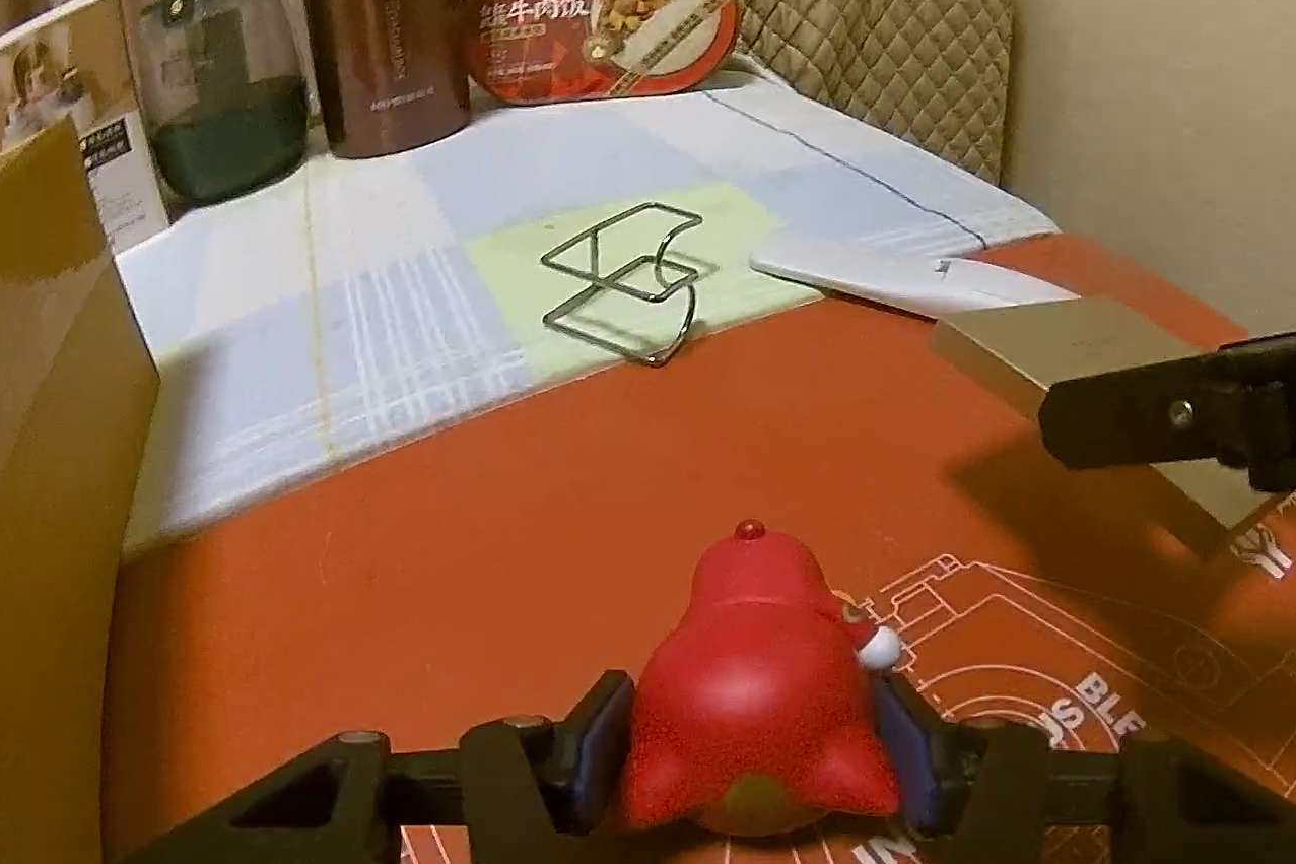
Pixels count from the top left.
* **the small red figurine est. width:** 40 mm
